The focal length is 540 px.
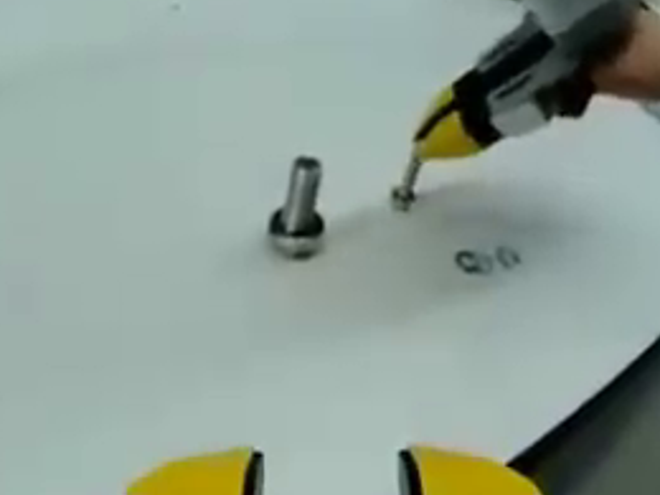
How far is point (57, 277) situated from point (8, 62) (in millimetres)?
302

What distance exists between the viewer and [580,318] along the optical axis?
361 mm

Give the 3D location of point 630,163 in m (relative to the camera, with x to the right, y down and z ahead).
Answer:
(0.341, -0.090, 0.536)

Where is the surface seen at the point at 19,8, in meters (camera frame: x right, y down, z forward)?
(-0.388, -0.290, 0.538)

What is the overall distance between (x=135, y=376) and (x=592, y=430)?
0.275 metres

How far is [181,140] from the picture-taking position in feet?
1.360

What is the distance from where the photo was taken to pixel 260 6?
624 mm

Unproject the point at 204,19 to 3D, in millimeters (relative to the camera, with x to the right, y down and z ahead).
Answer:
(-147, -265, 576)

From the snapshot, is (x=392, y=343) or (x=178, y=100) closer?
(x=392, y=343)

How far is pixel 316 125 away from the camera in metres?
0.461

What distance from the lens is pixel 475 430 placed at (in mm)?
288

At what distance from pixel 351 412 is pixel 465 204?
213 mm

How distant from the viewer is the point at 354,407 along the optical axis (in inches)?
11.32

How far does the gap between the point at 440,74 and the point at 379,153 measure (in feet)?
0.622

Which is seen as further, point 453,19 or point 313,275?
point 453,19

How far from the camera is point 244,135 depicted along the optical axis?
0.434 meters

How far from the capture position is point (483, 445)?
283 mm

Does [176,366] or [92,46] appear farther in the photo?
[92,46]

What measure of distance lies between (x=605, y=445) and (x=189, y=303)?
0.272 m

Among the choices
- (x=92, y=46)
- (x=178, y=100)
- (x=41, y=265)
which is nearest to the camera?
(x=41, y=265)

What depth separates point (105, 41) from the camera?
1.659 feet

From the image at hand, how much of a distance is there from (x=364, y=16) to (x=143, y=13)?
0.285m

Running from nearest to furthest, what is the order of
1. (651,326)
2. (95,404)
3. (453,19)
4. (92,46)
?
(95,404), (651,326), (92,46), (453,19)
